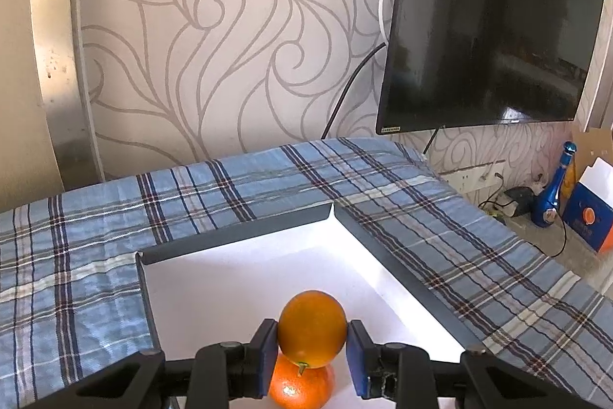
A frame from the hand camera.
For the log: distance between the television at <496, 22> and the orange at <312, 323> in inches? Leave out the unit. 29.1
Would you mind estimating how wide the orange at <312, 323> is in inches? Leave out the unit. 1.1
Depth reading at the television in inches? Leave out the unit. 22.3
